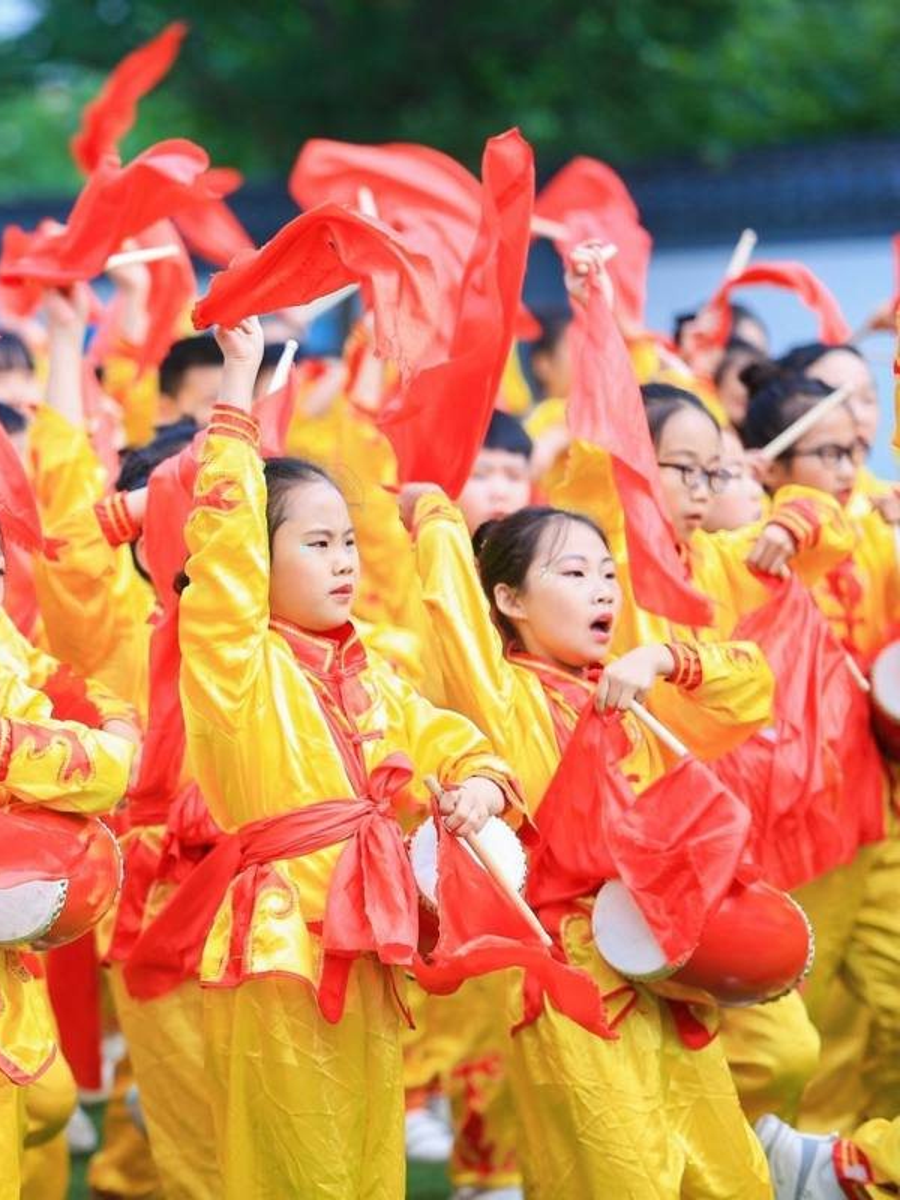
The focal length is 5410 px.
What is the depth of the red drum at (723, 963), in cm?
927.3
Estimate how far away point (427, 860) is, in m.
9.141
